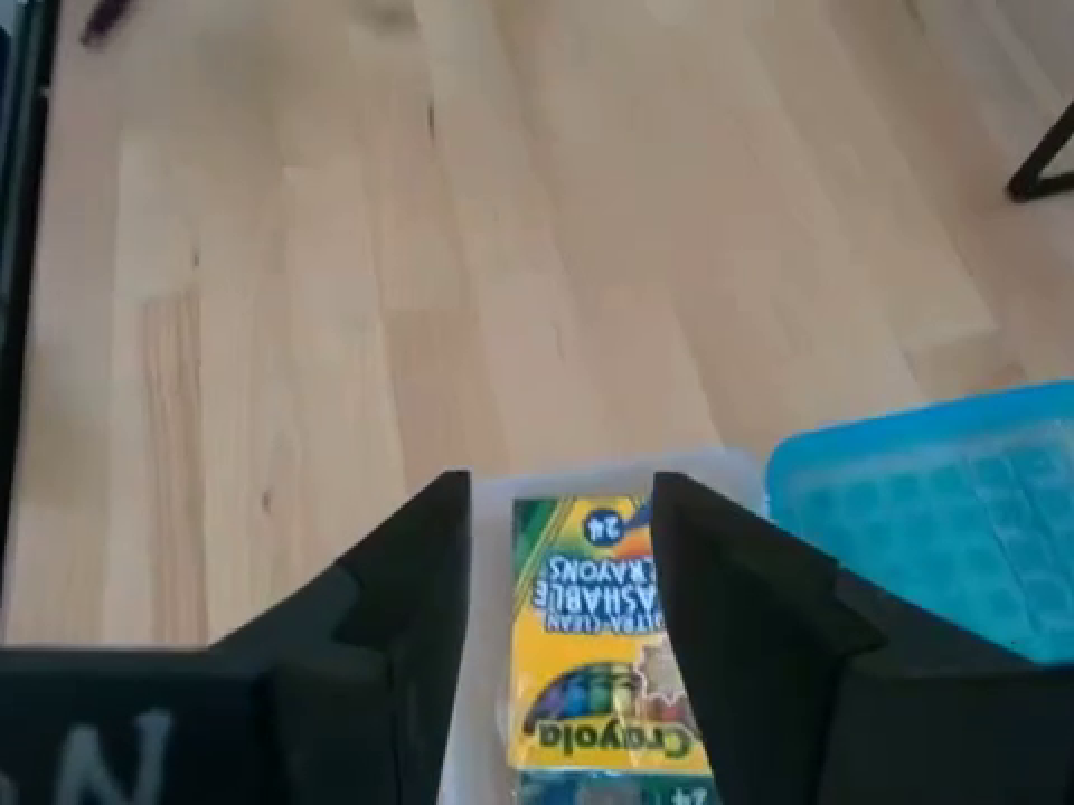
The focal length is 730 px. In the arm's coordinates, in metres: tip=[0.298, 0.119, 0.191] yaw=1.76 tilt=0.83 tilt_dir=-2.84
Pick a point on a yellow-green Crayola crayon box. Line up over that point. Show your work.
Yellow-green Crayola crayon box: at (594, 649)
Where the gripper would land: (572, 664)
Gap right in the image ≈ 0.008 m
Gap up in the image ≈ 0.006 m
Image right, in the arm's axes = (cos(yaw), sin(yaw)) = (cos(1.76), sin(1.76)) = (-0.188, 0.982)
Image up, in the arm's axes = (-sin(yaw), cos(yaw)) = (-0.982, -0.188)
Move = gap right × image right + gap up × image up = 0.008 × (-0.188, 0.982) + 0.006 × (-0.982, -0.188) = (-0.007, 0.007) m
New position = tip + move = (0.298, 0.119) + (-0.007, 0.007) = (0.291, 0.126) m
Length of the move = √((-0.007)² + 0.007²) = 0.010 m
Lined up before moving (within 0.02 m)? 0.010 < 0.02, so yes
